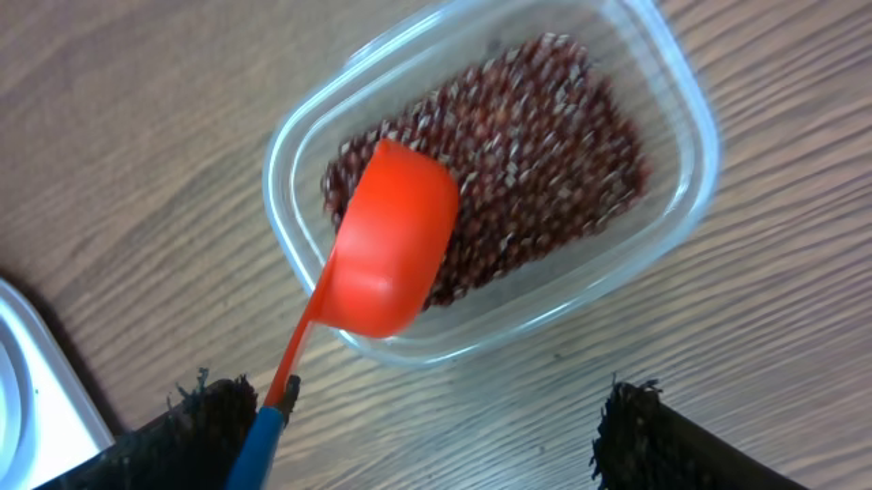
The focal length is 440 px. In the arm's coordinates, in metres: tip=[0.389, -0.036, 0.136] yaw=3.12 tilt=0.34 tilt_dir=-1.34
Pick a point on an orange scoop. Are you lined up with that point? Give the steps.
Orange scoop: at (383, 264)
Going straight down, the gripper lands at: (454, 292)
Gap right in the picture ≈ -0.020 m
Gap up in the picture ≈ 0.023 m
Picture right, in the arm's axes = (cos(yaw), sin(yaw)) = (cos(3.12), sin(3.12)) = (-1.000, 0.022)
Picture up, in the arm's axes = (-sin(yaw), cos(yaw)) = (-0.022, -1.000)
Move = gap right × picture right + gap up × picture up = -0.020 × (-1.000, 0.022) + 0.023 × (-0.022, -1.000) = (0.019, -0.023) m
Goal = tip + move = (0.389, -0.036) + (0.019, -0.023) = (0.408, -0.059) m
Length of the move = √(0.019² + (-0.023)²) = 0.030 m
Lined up (within 0.02 m)? 0.030 ≥ 0.02, so no
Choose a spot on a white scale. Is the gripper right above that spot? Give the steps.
White scale: at (56, 434)
Going straight down, the gripper lands at: (454, 292)
Gap right in the picture ≈ -0.223 m
Gap up in the picture ≈ -0.090 m
Picture right, in the arm's axes = (cos(yaw), sin(yaw)) = (cos(3.12), sin(3.12)) = (-1.000, 0.022)
Picture up, in the arm's axes = (-sin(yaw), cos(yaw)) = (-0.022, -1.000)
Move = gap right × picture right + gap up × picture up = -0.223 × (-1.000, 0.022) + (-0.090) × (-0.022, -1.000) = (0.225, 0.085) m
Goal = tip + move = (0.389, -0.036) + (0.225, 0.085) = (0.614, 0.049) m
Length of the move = √(0.225² + 0.085²) = 0.241 m
Lined up (within 0.02 m)? 0.241 ≥ 0.02, so no
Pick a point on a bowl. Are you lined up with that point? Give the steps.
Bowl: at (461, 31)
Going straight down, the gripper lands at: (454, 292)
Gap right in the picture ≈ 0.003 m
Gap up in the picture ≈ 0.105 m
Picture right, in the arm's axes = (cos(yaw), sin(yaw)) = (cos(3.12), sin(3.12)) = (-1.000, 0.022)
Picture up, in the arm's axes = (-sin(yaw), cos(yaw)) = (-0.022, -1.000)
Move = gap right × picture right + gap up × picture up = 0.003 × (-1.000, 0.022) + 0.105 × (-0.022, -1.000) = (-0.005, -0.105) m
Goal = tip + move = (0.389, -0.036) + (-0.005, -0.105) = (0.384, -0.141) m
Length of the move = √((-0.005)² + (-0.105)²) = 0.105 m
Lined up (within 0.02 m)? 0.105 ≥ 0.02, so no
